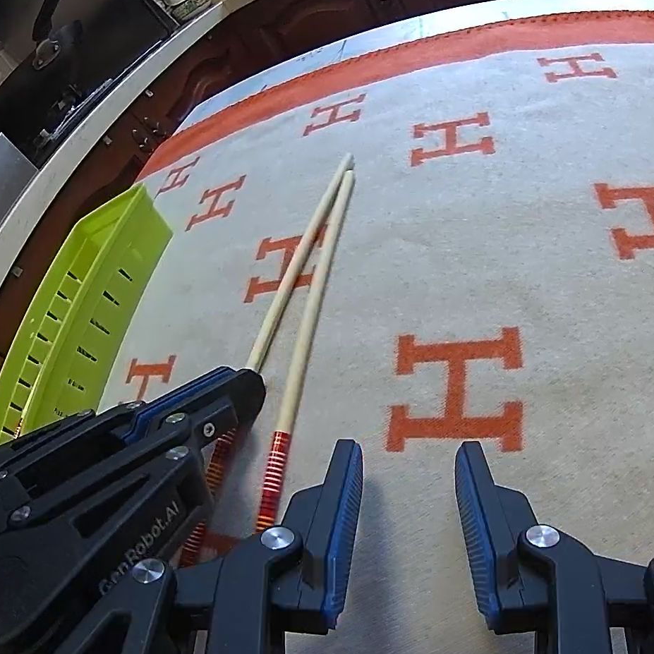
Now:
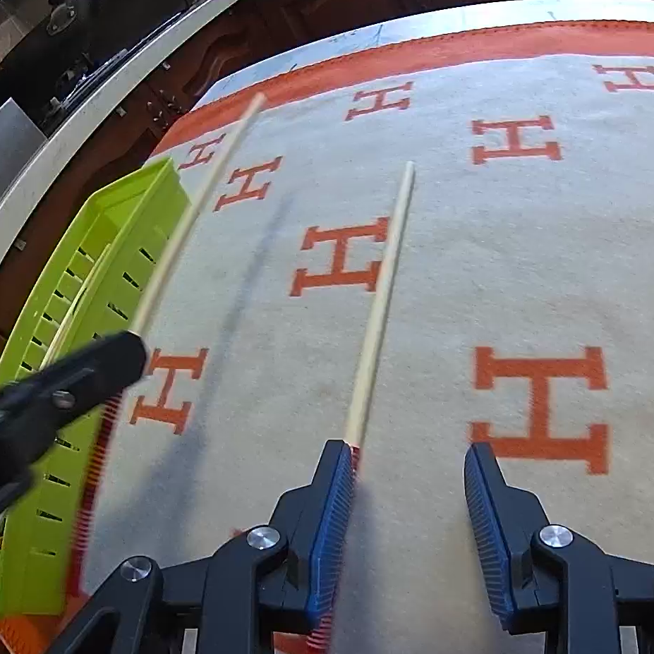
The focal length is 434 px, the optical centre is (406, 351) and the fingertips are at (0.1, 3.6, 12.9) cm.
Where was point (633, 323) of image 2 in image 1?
[553, 302]
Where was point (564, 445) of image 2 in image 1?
[477, 424]
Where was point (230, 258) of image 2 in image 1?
[196, 273]
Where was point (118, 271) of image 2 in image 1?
[99, 290]
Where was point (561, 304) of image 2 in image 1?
[481, 289]
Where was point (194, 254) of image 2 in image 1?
[166, 271]
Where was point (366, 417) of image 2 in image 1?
[296, 406]
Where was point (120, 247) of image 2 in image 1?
[99, 268]
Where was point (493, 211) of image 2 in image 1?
[423, 208]
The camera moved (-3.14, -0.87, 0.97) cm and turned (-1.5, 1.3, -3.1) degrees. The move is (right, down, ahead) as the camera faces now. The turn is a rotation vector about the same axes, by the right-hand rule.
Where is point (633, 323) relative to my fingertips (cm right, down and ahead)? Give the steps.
In image 1: (553, 302)
Lens distortion: too large to triangulate
Estimated depth ≈ 14.1 cm
Right of the camera ≈ 8.2 cm
Down from the camera ≈ -1.0 cm
Offset = (right, down, depth) - fingertips = (8.2, -1.0, 14.1) - (0.1, 3.6, 12.9) = (8.1, -4.6, 1.2) cm
Between the fingers? no
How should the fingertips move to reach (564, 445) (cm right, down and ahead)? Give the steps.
In image 1: (477, 424)
Lens distortion: too large to triangulate
Estimated depth ≈ 12.9 cm
Right of the camera ≈ 5.0 cm
Down from the camera ≈ 3.0 cm
Offset = (right, down, depth) - fingertips = (5.0, 3.0, 12.9) - (0.1, 3.6, 12.9) = (4.9, -0.6, 0.0) cm
Between the fingers? maybe
